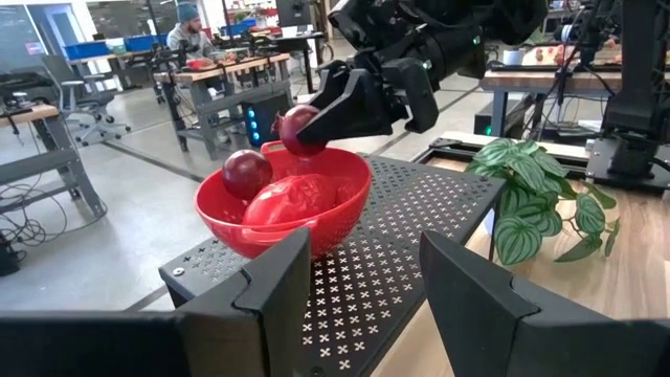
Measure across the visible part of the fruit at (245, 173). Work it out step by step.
True span ≈ 4.6 cm
Edges: (228, 191), (263, 156)
Apparent span = √((263 − 228)² + (191 − 156)²) = 49 px
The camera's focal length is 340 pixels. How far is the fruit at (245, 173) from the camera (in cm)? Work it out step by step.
Distance from the camera = focal length × true span ÷ apparent span = 340 × 4.6 ÷ 49 = 31.9 cm
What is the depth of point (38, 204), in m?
3.010
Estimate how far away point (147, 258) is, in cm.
208.4
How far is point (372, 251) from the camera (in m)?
0.312
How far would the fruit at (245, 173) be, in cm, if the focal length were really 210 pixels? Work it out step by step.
Distance from the camera = focal length × true span ÷ apparent span = 210 × 4.6 ÷ 49 = 19.7 cm
